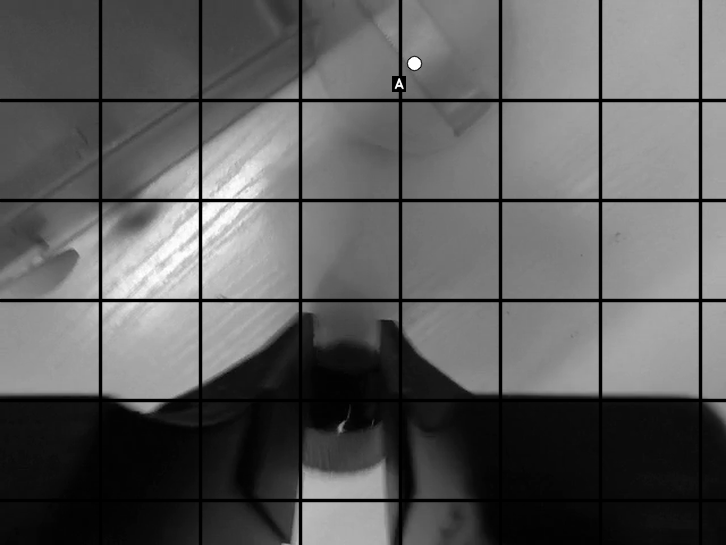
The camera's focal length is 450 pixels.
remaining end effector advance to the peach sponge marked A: 5 cm
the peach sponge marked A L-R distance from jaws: right: 2 cm
